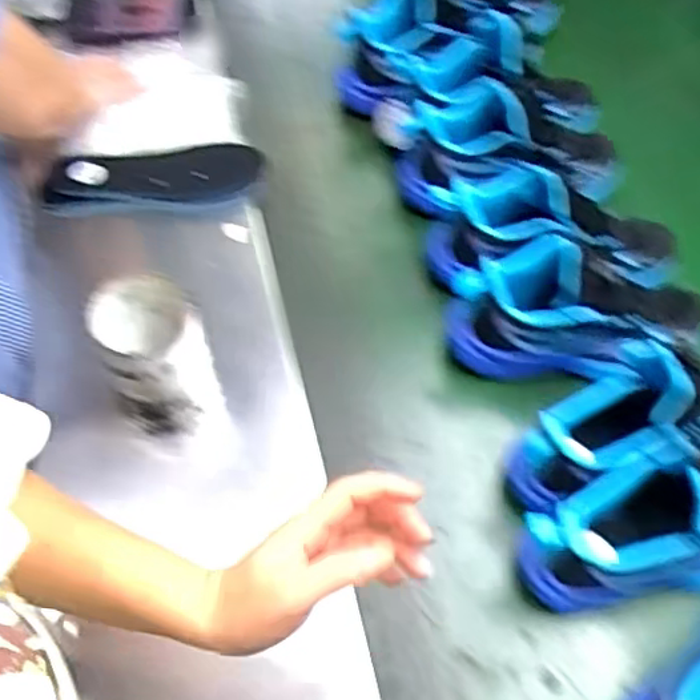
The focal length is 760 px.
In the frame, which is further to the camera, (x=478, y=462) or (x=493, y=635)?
(x=478, y=462)

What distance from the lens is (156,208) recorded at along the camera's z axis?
79.5 centimetres

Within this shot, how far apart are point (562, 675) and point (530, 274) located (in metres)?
0.334

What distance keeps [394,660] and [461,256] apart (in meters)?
0.378

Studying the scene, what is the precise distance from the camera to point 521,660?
0.591 m

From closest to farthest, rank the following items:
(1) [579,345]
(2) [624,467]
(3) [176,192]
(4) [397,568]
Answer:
(4) [397,568] < (2) [624,467] < (1) [579,345] < (3) [176,192]

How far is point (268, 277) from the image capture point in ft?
2.495

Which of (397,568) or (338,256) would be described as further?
(338,256)

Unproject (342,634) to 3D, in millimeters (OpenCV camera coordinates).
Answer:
(-6, 244, 645)

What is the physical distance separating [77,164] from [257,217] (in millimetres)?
188

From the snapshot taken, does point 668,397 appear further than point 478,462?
No

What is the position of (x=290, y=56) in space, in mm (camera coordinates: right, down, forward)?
(-77, -381, 1000)

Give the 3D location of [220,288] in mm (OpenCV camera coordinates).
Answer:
(-130, -62, 768)

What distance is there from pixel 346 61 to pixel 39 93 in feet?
1.340

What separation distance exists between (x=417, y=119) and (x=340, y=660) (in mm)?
523

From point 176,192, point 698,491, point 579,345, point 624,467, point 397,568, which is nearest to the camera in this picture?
point 397,568

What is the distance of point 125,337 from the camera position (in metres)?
0.600

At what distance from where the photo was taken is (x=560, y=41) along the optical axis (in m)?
1.246

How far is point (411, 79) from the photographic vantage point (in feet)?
2.793

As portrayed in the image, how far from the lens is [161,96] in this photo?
35.08 inches

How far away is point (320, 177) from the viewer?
33.85 inches

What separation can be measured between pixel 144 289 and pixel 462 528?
0.337 m

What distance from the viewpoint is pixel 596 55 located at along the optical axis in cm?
124.6
